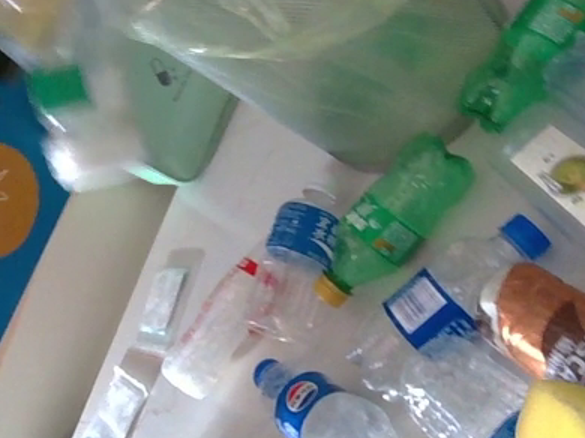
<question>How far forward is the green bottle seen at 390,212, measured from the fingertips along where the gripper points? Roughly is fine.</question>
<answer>Looks like 34 cm.</answer>
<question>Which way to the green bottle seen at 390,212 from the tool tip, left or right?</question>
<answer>Right, no doubt.</answer>
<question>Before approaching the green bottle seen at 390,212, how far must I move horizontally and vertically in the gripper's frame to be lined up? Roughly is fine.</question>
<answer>It's 13 cm to the right and 14 cm down.</answer>
